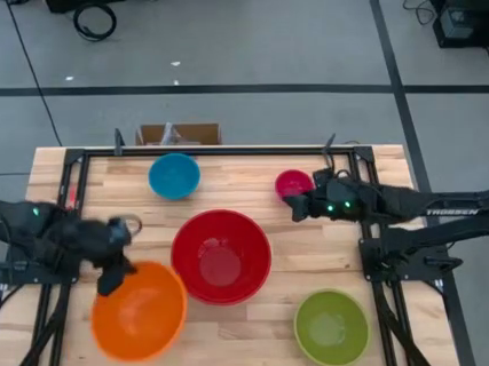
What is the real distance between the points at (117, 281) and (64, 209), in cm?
17.2
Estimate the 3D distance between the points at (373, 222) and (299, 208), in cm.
16.6
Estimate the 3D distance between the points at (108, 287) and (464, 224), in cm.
77.3
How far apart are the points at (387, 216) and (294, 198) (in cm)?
18.6
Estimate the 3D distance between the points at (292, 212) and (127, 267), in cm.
38.2
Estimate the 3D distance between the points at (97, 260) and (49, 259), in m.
0.218
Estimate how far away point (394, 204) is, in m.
0.727
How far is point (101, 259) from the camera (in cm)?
75.9
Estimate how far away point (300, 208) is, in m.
0.781
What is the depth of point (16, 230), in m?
0.674
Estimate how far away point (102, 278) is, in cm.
73.8
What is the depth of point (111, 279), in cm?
71.6
